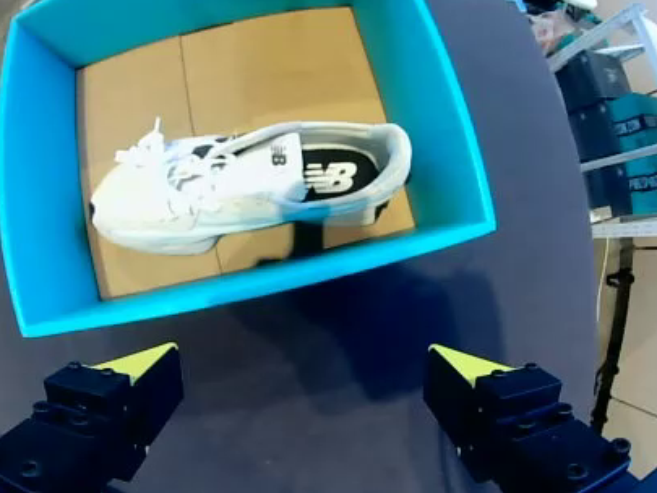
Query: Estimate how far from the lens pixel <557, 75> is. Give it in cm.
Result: 116.0 cm, roughly.
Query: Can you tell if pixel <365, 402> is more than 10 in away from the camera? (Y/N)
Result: Y
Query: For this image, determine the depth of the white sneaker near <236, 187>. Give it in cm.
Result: Somewhere near 23.7 cm.
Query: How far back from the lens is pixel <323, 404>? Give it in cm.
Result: 35.7 cm, roughly.
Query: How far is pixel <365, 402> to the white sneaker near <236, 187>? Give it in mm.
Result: Just about 280 mm.
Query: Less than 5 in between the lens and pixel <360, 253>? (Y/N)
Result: N
